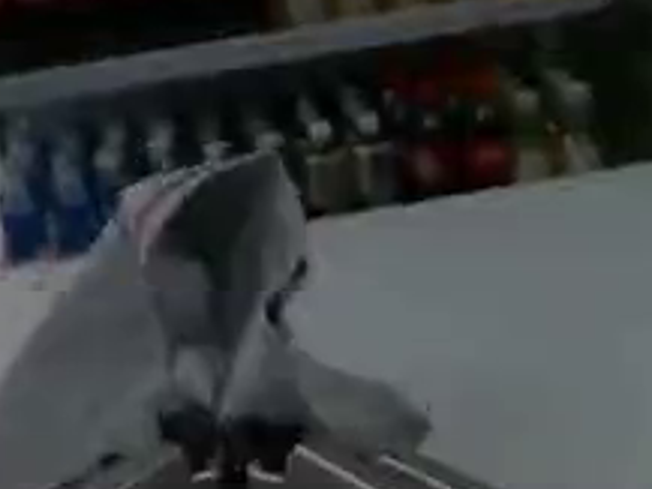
Camera distance of the spot at pixel (434, 409)? Tell me briefly. The distance from the camera to the spot at pixel (434, 409) is 0.44 m.
Looking at this photo, is the spot at pixel (1, 151) farther from the camera than the spot at pixel (22, 208)? Reply YES or NO. YES.
the depth at the spot at pixel (584, 403)? Tell me briefly. The distance between the lens and the spot at pixel (584, 403) is 0.43 m.
